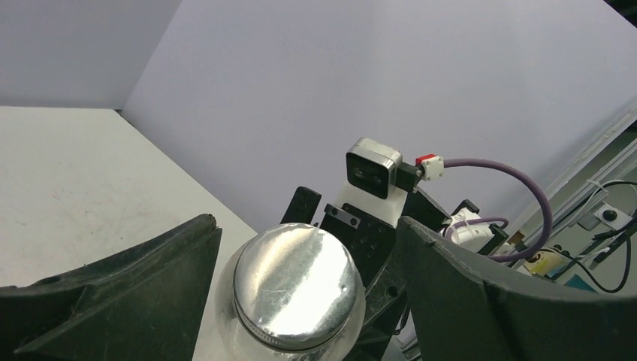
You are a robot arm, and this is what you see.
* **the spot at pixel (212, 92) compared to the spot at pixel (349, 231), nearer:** the spot at pixel (349, 231)
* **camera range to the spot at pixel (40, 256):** 441 millimeters
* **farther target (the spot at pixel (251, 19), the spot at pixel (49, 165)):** the spot at pixel (251, 19)
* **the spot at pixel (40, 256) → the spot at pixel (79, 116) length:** 432 millimeters
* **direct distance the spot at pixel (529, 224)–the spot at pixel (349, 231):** 699 millimeters
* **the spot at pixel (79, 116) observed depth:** 745 millimeters
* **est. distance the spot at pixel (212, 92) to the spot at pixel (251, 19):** 208 millimeters
